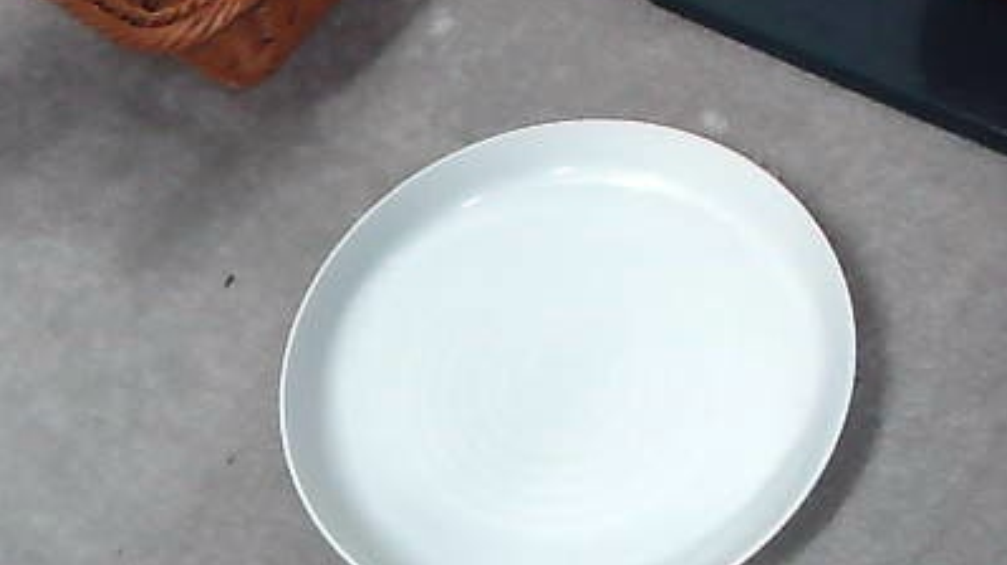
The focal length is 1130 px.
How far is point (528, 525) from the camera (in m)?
0.360
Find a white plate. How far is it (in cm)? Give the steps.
Location: (569, 361)
Edges: (283, 377), (851, 377)
Span in pixels = 851 - 283 = 568 px
Real span ≈ 18.4 cm
Distance = focal length · real span / span in pixels = 1130 · 18.4 / 568 = 36.6 cm
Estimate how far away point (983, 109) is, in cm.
37.5
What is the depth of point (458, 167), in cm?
41.0
